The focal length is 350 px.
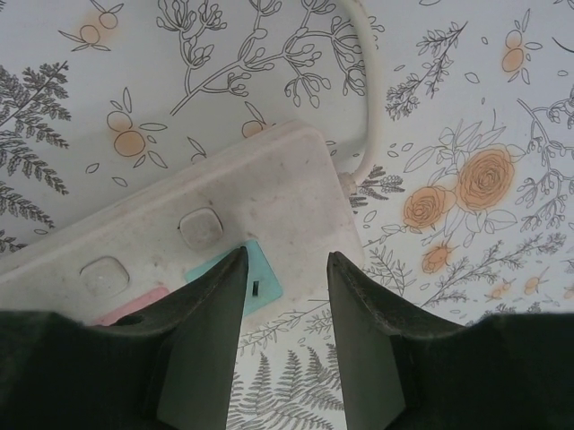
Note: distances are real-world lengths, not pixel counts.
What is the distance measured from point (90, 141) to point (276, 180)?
0.268ft

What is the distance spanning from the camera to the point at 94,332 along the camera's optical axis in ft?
0.137

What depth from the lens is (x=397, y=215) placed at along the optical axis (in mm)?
203

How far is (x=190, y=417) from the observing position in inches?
3.02

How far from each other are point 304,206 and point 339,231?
2.1 centimetres

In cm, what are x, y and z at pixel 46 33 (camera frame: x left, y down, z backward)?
(9.2, -6.8, -13.2)

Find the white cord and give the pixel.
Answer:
[376,82]

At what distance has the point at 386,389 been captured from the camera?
0.206ft

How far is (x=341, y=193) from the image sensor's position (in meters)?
0.156

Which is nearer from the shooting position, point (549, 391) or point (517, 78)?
point (549, 391)

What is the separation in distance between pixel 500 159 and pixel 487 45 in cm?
6.6

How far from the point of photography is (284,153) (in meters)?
0.145

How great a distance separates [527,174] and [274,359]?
195mm

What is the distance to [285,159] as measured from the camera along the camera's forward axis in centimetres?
14.5

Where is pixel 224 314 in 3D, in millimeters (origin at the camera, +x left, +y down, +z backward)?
(19, 30, -104)

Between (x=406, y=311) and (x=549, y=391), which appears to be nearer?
(x=549, y=391)

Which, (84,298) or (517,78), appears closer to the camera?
(84,298)

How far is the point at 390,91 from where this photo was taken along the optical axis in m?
0.173
